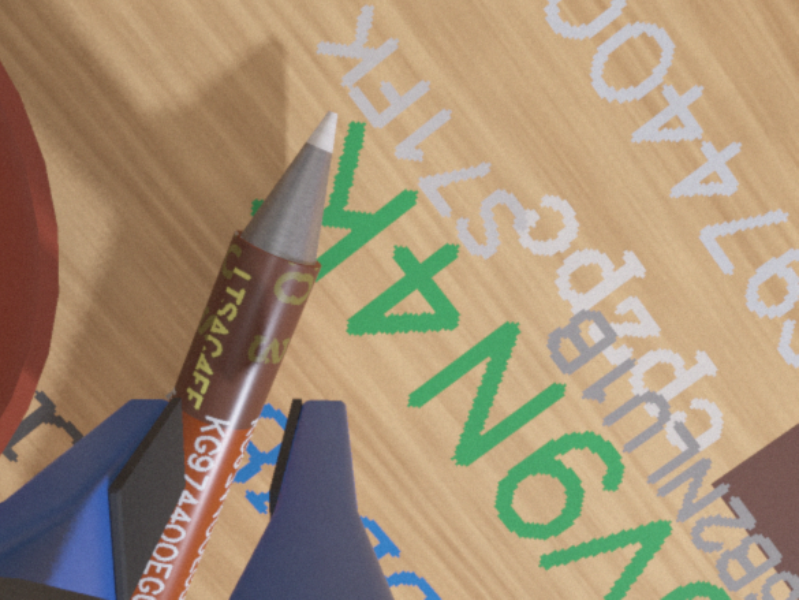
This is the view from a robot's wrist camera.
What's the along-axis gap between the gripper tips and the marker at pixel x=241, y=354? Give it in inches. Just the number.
0.4
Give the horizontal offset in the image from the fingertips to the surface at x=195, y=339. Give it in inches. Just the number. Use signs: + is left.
+0.4
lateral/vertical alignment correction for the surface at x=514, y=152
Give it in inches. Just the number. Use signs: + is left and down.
(-1.8, -1.7)
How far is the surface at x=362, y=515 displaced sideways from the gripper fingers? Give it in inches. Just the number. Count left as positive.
-0.8
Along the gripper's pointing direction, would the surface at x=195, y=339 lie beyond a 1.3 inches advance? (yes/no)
no
